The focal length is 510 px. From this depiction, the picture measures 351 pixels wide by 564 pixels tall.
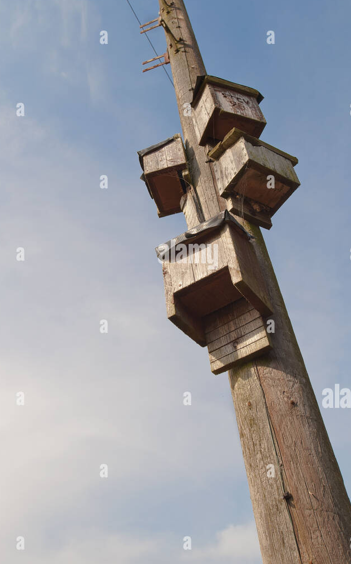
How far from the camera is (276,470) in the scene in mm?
1876

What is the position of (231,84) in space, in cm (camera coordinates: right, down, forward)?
(36, -128, 325)

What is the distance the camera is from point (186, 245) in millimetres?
2429

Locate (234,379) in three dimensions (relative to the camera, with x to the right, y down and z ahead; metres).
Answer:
(0.26, 0.43, 2.24)

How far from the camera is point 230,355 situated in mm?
2242

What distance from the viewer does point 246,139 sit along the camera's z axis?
8.99ft

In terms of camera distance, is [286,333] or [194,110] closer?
[286,333]

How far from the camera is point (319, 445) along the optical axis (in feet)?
6.28

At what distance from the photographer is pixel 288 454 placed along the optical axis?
1.89 meters

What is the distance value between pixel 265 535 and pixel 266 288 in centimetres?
105

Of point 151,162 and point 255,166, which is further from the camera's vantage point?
point 151,162

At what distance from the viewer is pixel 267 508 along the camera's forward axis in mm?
1831

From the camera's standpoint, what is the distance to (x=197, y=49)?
3.81m

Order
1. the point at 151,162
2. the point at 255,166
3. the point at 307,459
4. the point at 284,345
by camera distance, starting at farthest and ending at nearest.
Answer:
the point at 151,162 → the point at 255,166 → the point at 284,345 → the point at 307,459

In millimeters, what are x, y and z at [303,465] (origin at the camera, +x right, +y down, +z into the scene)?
(471, 673, 1844)

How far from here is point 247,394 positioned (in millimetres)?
2135

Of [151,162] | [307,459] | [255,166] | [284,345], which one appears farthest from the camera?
[151,162]

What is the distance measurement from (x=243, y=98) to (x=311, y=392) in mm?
2047

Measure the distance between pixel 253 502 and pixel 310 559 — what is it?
301 mm

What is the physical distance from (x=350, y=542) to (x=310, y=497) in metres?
0.19

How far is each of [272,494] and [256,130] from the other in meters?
2.28

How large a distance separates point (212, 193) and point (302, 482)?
162cm

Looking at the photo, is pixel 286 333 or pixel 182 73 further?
pixel 182 73
